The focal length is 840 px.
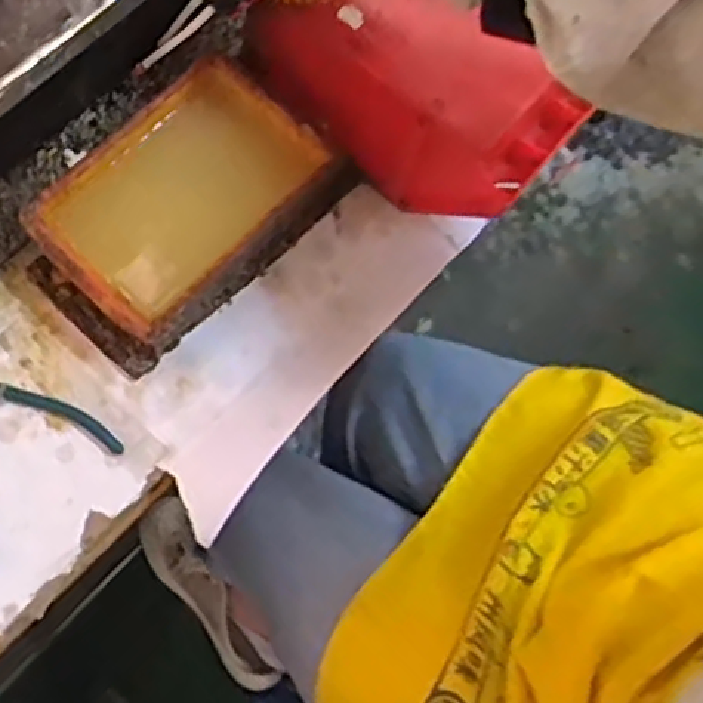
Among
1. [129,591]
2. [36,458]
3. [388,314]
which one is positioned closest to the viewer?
[36,458]

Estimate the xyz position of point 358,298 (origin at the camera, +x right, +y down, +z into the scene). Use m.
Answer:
(0.003, -0.042, 0.635)

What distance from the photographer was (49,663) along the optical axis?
114.3 centimetres

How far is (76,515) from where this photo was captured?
0.554 m

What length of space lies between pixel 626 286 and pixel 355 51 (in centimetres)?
120.6

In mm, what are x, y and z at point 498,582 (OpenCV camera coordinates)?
(87, 142, 601)

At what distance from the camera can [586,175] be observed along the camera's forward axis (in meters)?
1.751

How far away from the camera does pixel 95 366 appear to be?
58.4cm

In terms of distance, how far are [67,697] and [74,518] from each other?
716 mm

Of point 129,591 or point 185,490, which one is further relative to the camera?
point 129,591

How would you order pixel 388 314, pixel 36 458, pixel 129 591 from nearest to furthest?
pixel 36 458, pixel 388 314, pixel 129 591

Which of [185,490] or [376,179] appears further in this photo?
[376,179]

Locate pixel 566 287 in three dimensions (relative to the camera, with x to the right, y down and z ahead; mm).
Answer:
(372, -127, 1623)

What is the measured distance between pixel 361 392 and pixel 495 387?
4.08 inches

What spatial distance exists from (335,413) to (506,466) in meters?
0.158

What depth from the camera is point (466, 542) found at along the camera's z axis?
0.622 meters

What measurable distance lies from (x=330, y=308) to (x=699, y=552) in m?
0.266

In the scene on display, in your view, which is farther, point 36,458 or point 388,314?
point 388,314

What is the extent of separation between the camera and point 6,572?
21.29 inches

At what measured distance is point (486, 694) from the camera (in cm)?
58.8

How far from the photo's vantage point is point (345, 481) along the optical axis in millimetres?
722

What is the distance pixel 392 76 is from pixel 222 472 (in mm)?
293

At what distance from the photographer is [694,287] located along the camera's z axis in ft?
5.447
